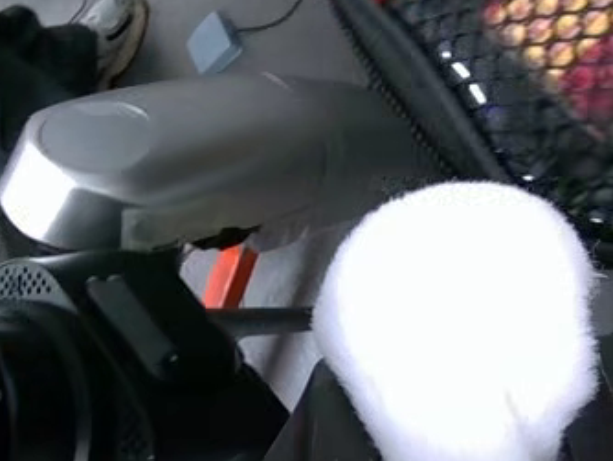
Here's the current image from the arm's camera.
- depth of the white fuzzy roll @ [465, 331] (inches): 2.7
- the spot at pixel [593, 432] distance from lens (inches): 2.7
- the spot at pixel [78, 206] camera depth (inches): 13.2
- Euclidean distance the white fuzzy roll @ [465, 331] to the spot at pixel [78, 206] (inches): 11.5
- the spot at pixel [459, 136] depth from viewpoint (inches): 4.9
